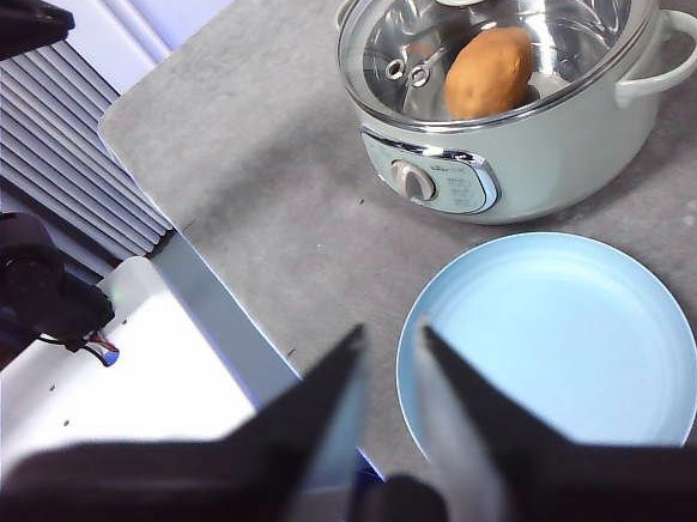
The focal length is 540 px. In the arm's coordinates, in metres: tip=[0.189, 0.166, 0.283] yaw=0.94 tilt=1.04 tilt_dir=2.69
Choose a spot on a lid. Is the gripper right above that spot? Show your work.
Lid: at (581, 0)
Where the gripper would land: (511, 521)
Gap right in the picture: about 0.114 m
Gap up in the picture: about 0.371 m
Picture right, in the arm's axes = (cos(yaw), sin(yaw)) = (cos(0.94), sin(0.94)) = (0.590, 0.808)
Picture up, in the arm's axes = (-sin(yaw), cos(yaw)) = (-0.808, 0.590)
Move = gap right * picture right + gap up * picture up = 0.114 * (0.590, 0.808) + 0.371 * (-0.808, 0.590) = (-0.233, 0.311) m
New position = tip + move = (0.189, 0.166) + (-0.233, 0.311) = (-0.044, 0.477) m
Distance to move = sqrt((-0.233)^2 + 0.311^2) = 0.389 m
Lined up (within 0.02 m)? 0.389 >= 0.02, so no
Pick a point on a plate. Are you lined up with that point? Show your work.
Plate: at (559, 319)
Where the gripper would land: (511, 521)
Gap right in the picture: about 0.052 m
Gap up in the picture: about 0.129 m
Picture right, in the arm's axes = (cos(yaw), sin(yaw)) = (cos(0.94), sin(0.94)) = (0.590, 0.808)
Picture up, in the arm's axes = (-sin(yaw), cos(yaw)) = (-0.808, 0.590)
Move = gap right * picture right + gap up * picture up = 0.052 * (0.590, 0.808) + 0.129 * (-0.808, 0.590) = (-0.074, 0.118) m
New position = tip + move = (0.189, 0.166) + (-0.074, 0.118) = (0.115, 0.284) m
Distance to move = sqrt((-0.074)^2 + 0.118^2) = 0.139 m
Lined up (within 0.02 m)? 0.139 >= 0.02, so no
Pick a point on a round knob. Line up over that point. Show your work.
Round knob: at (413, 183)
Where the gripper would land: (511, 521)
Gap right in the picture: about -0.037 m
Gap up in the picture: about 0.215 m
Picture right, in the arm's axes = (cos(yaw), sin(yaw)) = (cos(0.94), sin(0.94)) = (0.590, 0.808)
Picture up, in the arm's axes = (-sin(yaw), cos(yaw)) = (-0.808, 0.590)
Move = gap right * picture right + gap up * picture up = -0.037 * (0.590, 0.808) + 0.215 * (-0.808, 0.590) = (-0.196, 0.097) m
New position = tip + move = (0.189, 0.166) + (-0.196, 0.097) = (-0.007, 0.263) m
Distance to move = sqrt((-0.196)^2 + 0.097^2) = 0.219 m
Lined up to begin with (within 0.02 m)? 0.219 >= 0.02, so no
